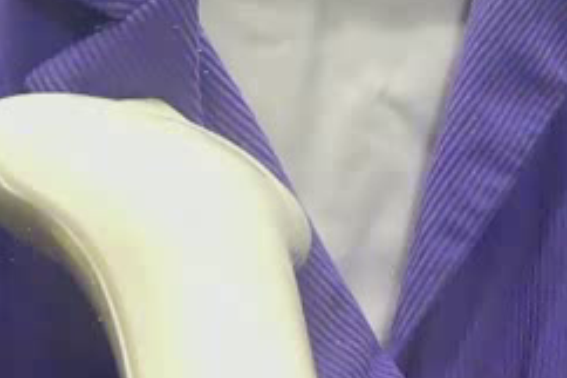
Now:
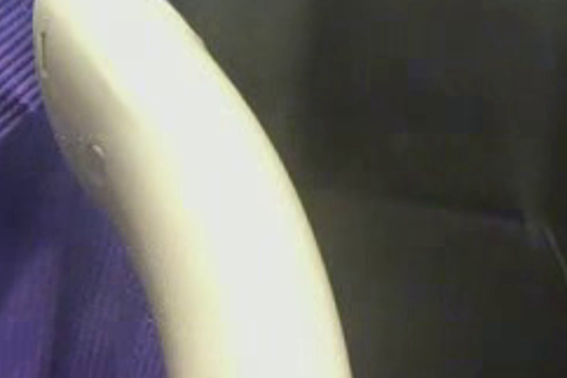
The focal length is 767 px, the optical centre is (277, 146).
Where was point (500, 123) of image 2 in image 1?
out of view
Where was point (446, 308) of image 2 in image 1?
out of view
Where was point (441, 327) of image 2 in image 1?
out of view
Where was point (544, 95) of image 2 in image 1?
out of view
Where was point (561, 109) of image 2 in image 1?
out of view
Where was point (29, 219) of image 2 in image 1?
out of view
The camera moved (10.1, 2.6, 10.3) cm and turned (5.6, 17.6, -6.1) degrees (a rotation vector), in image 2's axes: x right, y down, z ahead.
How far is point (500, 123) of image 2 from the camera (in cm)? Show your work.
Match in image 1: out of view, so can't triangulate
Depth: about 66.4 cm
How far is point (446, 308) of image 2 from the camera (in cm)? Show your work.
Match in image 1: out of view, so can't triangulate
Depth: about 65.5 cm
